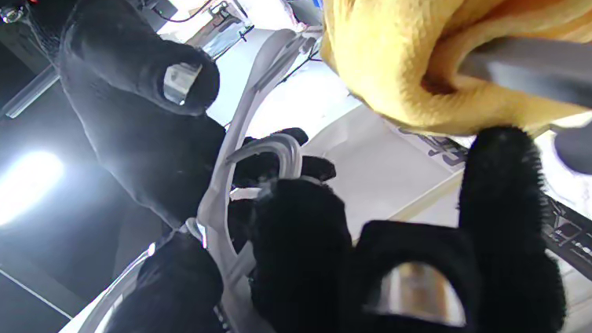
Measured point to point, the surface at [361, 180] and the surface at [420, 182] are 5.0 inches apart.
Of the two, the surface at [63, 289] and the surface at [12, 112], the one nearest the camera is the surface at [12, 112].
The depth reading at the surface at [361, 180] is 33.9 inches.
